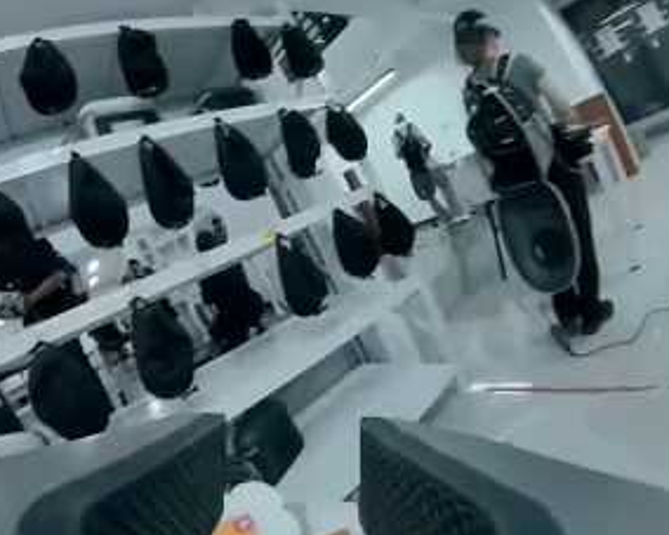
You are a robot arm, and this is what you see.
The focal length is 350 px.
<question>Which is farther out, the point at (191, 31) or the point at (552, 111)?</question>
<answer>the point at (552, 111)</answer>
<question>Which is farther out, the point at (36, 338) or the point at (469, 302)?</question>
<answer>the point at (469, 302)</answer>
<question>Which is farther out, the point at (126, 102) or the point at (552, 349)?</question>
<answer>the point at (552, 349)</answer>
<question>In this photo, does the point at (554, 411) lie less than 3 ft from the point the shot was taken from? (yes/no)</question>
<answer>no</answer>
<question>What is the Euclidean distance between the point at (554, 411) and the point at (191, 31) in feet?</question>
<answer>6.4 ft</answer>
